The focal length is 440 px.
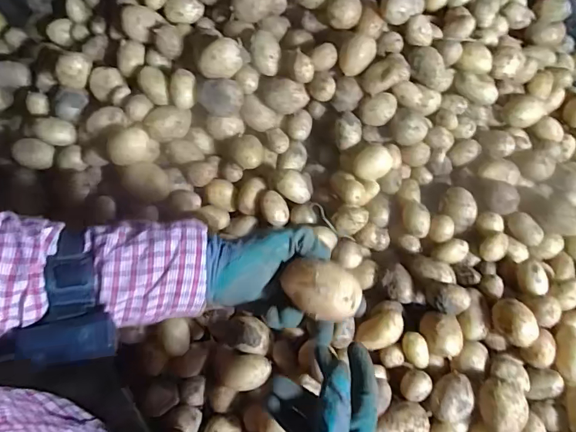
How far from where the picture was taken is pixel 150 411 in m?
0.528

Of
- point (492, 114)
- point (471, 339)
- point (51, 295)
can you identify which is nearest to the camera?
point (51, 295)

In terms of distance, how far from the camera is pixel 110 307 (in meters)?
0.388

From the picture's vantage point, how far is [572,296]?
52.6 cm

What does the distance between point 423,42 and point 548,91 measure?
0.782 ft

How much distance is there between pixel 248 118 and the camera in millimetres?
646

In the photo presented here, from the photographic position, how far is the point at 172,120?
628 mm

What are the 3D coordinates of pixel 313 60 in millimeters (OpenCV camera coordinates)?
(34, -207, 589)

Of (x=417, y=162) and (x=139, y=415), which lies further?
(x=417, y=162)

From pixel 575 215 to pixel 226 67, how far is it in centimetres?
50.6

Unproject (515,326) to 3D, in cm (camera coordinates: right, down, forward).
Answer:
(25.4, 12.4, 47.8)

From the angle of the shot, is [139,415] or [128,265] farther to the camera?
[139,415]

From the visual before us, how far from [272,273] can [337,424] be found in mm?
147

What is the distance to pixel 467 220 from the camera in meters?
0.584

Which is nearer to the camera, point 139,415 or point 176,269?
point 176,269

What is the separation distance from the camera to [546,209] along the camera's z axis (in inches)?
22.42

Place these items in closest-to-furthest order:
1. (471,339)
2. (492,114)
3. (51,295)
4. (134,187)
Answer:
(51,295) < (471,339) < (134,187) < (492,114)

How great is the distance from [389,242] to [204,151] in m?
0.301

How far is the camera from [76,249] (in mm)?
390

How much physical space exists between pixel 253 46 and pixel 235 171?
0.170 meters

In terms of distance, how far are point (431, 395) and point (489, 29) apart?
56.7 centimetres

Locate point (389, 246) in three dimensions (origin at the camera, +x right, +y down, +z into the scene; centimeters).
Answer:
(14.2, 4.3, 60.7)

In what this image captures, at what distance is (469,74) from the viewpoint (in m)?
0.636
